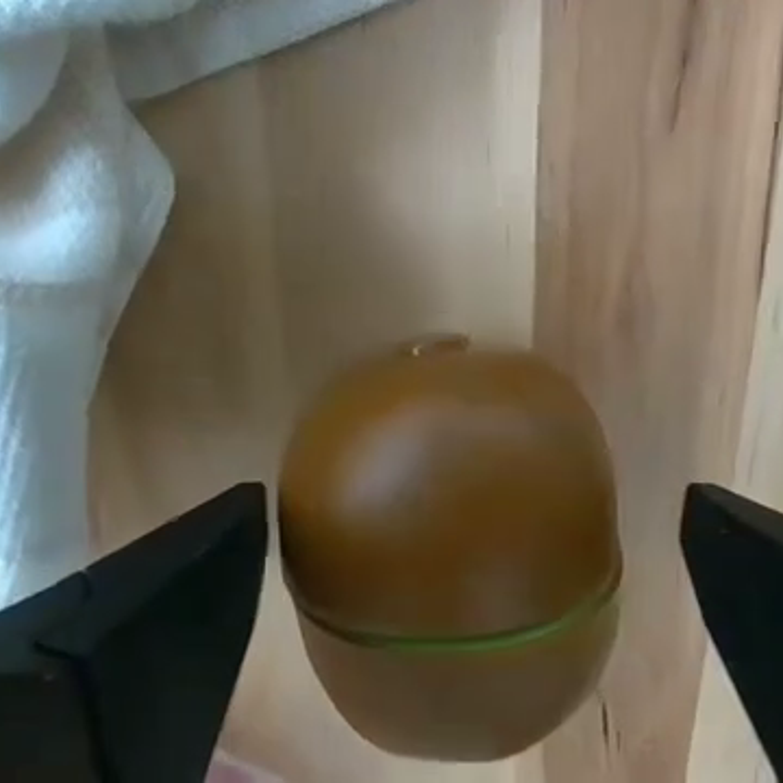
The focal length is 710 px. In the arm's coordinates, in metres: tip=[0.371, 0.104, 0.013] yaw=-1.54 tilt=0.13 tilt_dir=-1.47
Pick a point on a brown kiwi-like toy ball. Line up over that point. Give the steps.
Brown kiwi-like toy ball: pixel (449, 486)
Where the gripper would land: (491, 520)
Gap right in the picture ≈ -0.009 m
Gap up in the picture ≈ 0.012 m
Picture right, in the arm's axes = (cos(yaw), sin(yaw)) = (cos(-1.54), sin(-1.54)) = (0.031, -1.000)
Picture up, in the arm's axes = (-sin(yaw), cos(yaw)) = (1.000, 0.031)
Move = gap right × picture right + gap up × picture up = -0.009 × (0.031, -1.000) + 0.012 × (1.000, 0.031) = (0.012, 0.009) m
Target = tip + move = (0.371, 0.104) + (0.012, 0.009) = (0.383, 0.113) m
Distance to move = √(0.012² + 0.009²) = 0.015 m
Lined up already (within 0.02 m)? 0.015 < 0.02, so yes
